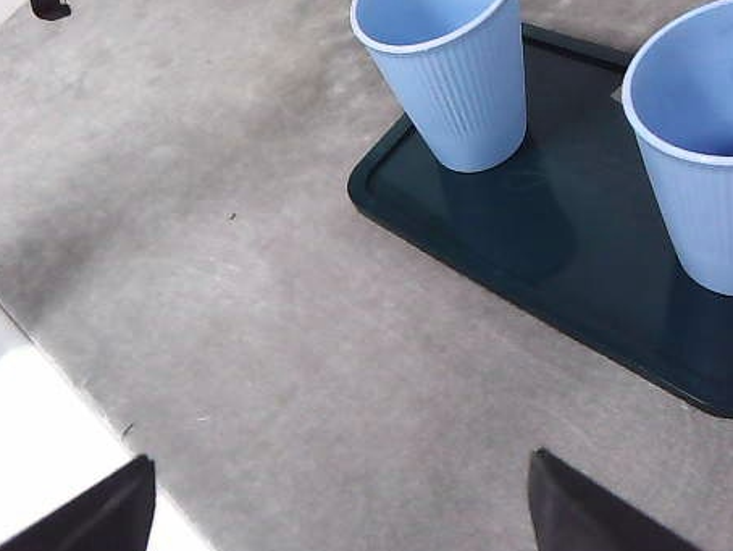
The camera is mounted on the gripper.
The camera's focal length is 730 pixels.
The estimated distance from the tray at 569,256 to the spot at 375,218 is 12 cm.
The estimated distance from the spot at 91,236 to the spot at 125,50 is 22 cm.
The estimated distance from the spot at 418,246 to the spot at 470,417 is 11 cm.
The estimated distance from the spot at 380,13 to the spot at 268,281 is 17 cm.
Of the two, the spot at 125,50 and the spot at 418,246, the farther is the spot at 125,50.
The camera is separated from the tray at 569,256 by 38 cm.
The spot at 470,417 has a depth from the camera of 36 cm.
